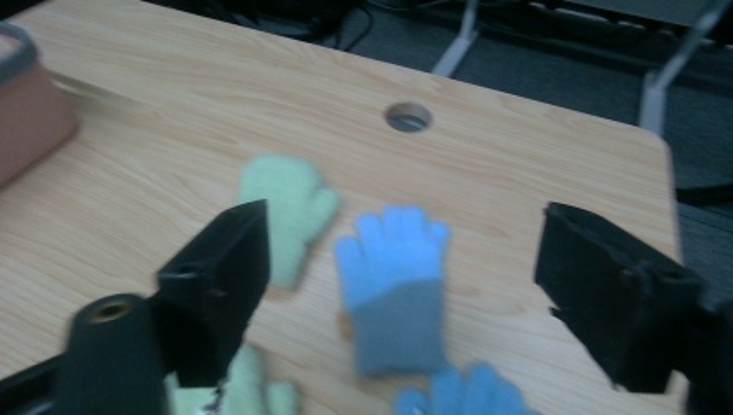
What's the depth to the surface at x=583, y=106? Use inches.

55.2 inches

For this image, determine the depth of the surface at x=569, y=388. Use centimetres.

23.5 centimetres

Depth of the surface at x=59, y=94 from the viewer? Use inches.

13.4 inches

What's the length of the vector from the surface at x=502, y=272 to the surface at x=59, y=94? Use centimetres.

41.6 centimetres

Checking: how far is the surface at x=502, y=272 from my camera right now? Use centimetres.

28.4 centimetres

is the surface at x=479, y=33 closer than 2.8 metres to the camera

yes

